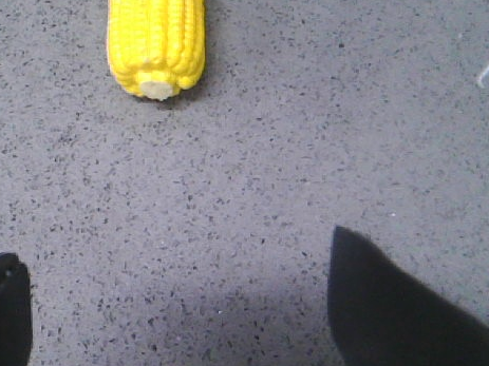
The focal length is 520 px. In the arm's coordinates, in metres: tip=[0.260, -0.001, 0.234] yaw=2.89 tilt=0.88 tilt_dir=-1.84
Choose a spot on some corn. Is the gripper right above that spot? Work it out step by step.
Corn: at (156, 6)
Where the gripper would land: (180, 363)
Offset right in the picture ≈ -0.010 m
Offset up in the picture ≈ 0.159 m
Picture right, in the arm's axes = (cos(yaw), sin(yaw)) = (cos(2.89), sin(2.89)) = (-0.969, 0.249)
Picture up, in the arm's axes = (-sin(yaw), cos(yaw)) = (-0.249, -0.969)
Move = offset right × picture right + offset up × picture up = -0.010 × (-0.969, 0.249) + 0.159 × (-0.249, -0.969) = (-0.030, -0.157) m
New position = tip + move = (0.260, -0.001) + (-0.030, -0.157) = (0.230, -0.158) m
Length of the move = √((-0.030)² + (-0.157)²) = 0.160 m
Lined up (within 0.02 m)? 0.160 ≥ 0.02, so no
